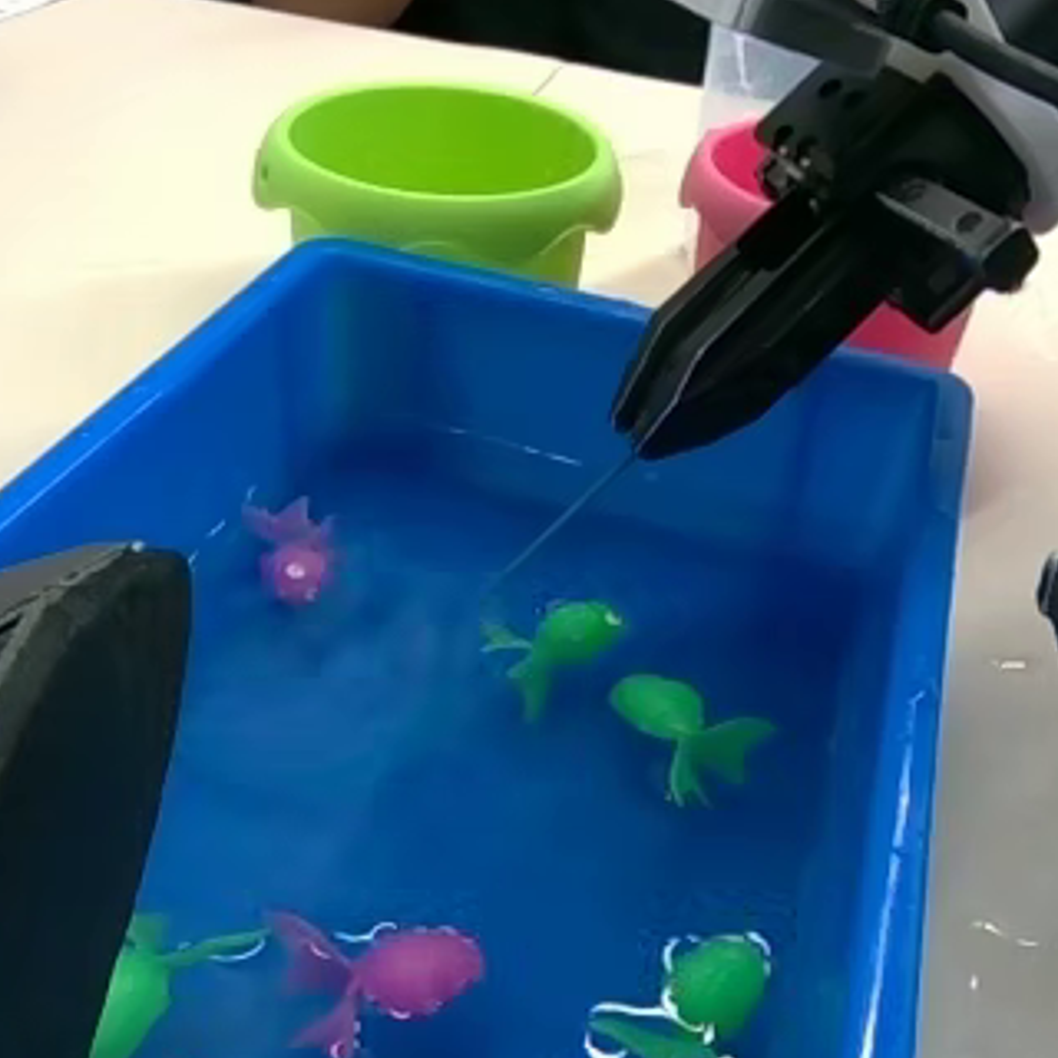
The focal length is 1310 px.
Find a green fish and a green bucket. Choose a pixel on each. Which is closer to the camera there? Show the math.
Green fish: at (662, 709), depth ~ 31.5 cm
Green bucket: at (447, 203), depth ~ 39.8 cm
Compare the depths: 31.5 < 39.8
Closer: green fish
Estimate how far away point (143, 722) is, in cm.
8.9
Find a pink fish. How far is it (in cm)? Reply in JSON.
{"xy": [302, 550], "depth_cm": 35.0}
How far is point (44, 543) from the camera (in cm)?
27.3
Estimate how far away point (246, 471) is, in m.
0.352
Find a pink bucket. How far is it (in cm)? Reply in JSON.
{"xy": [722, 186], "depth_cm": 41.8}
